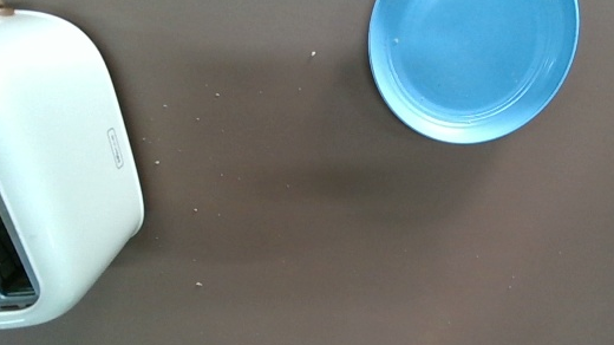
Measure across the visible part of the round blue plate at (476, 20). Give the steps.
Physical size ~ 19.5 cm
Edges: (370, 31), (577, 31)
Apparent size = 577 - 370 = 207 px
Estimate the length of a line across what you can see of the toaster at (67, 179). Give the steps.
Physical size ~ 24.3 cm
Edges: (67, 21), (67, 310)
Apparent size = 310 - 21 = 289 px
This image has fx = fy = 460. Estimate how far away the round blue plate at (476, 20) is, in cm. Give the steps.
Depth = focal length * physical size / apparent size = 460 * 19.5 / 207 = 43.3 cm
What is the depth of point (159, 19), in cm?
41.6
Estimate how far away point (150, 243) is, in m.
0.52
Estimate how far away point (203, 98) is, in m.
0.45
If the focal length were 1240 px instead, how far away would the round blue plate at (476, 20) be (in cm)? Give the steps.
Depth = focal length * physical size / apparent size = 1240 * 19.5 / 207 = 116.8 cm
